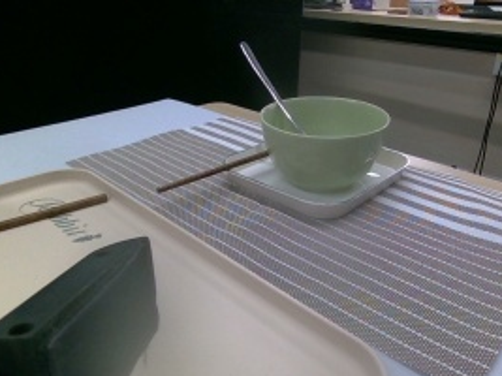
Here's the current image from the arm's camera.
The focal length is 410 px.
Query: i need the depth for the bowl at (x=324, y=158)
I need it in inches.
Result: 13.4
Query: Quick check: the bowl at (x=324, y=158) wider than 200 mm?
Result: No.
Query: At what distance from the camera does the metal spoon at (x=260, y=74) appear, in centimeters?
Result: 42.4
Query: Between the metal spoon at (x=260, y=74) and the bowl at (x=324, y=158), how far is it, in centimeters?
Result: 14.6
